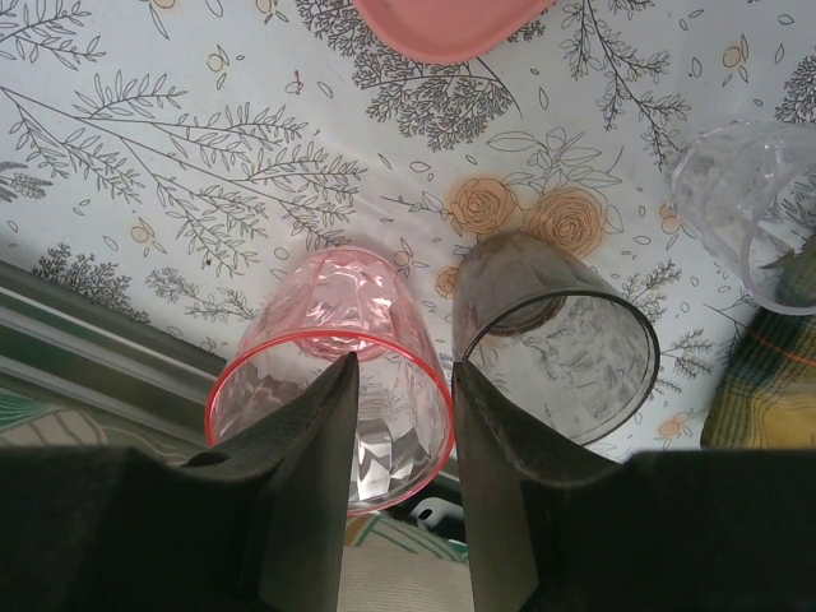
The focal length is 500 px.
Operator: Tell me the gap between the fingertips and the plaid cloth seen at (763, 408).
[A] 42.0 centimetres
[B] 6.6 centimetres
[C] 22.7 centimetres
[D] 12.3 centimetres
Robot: [C] 22.7 centimetres
